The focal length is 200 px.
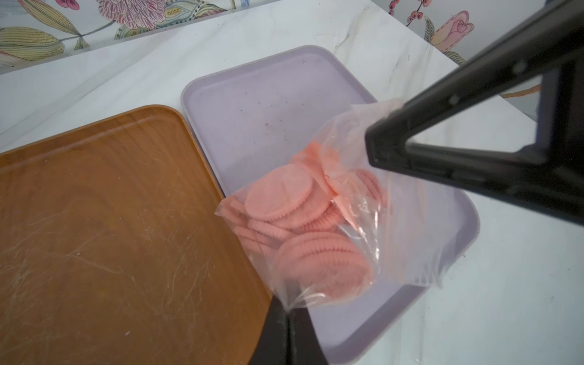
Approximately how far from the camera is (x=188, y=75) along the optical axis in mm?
272

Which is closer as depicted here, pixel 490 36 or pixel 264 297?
pixel 264 297

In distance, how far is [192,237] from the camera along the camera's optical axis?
182 mm

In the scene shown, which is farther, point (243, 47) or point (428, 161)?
point (243, 47)

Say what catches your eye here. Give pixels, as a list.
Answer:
- ziploc bag [404,221]
- pink cookies [286,199]

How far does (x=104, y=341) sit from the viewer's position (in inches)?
5.74

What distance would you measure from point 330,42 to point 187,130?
270mm

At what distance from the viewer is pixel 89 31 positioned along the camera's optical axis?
287mm

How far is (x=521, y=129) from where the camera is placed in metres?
0.298

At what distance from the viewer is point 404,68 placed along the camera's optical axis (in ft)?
1.085

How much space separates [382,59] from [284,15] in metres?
0.184

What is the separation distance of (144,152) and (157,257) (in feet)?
0.339

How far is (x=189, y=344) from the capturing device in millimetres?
150

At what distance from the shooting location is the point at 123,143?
0.214 m

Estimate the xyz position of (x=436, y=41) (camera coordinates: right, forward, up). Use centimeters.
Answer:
(30.7, 42.6, 26.7)

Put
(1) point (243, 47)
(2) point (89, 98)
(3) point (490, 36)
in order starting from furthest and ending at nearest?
(3) point (490, 36)
(1) point (243, 47)
(2) point (89, 98)

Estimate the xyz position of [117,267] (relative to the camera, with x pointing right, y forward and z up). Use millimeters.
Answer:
(-139, 166, -68)

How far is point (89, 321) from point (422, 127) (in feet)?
0.783
